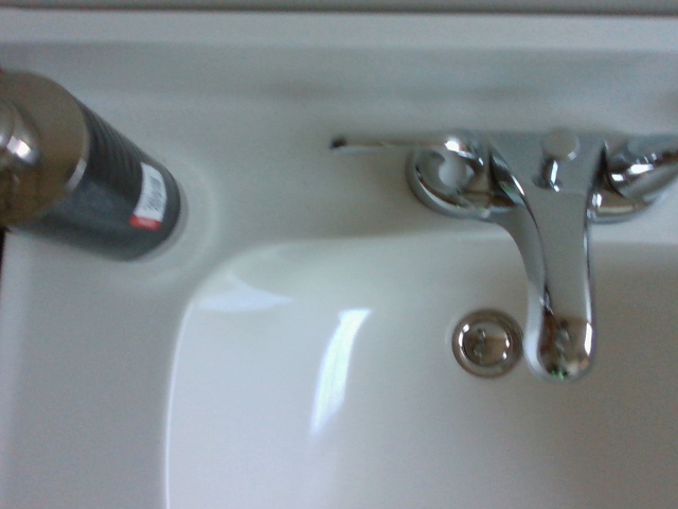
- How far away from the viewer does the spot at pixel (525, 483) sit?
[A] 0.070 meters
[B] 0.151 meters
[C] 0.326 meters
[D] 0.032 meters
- [C]
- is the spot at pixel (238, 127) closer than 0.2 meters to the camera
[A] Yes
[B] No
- [B]
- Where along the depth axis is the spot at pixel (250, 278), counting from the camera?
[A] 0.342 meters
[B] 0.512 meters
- [A]
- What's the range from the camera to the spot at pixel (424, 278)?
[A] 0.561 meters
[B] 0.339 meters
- [B]
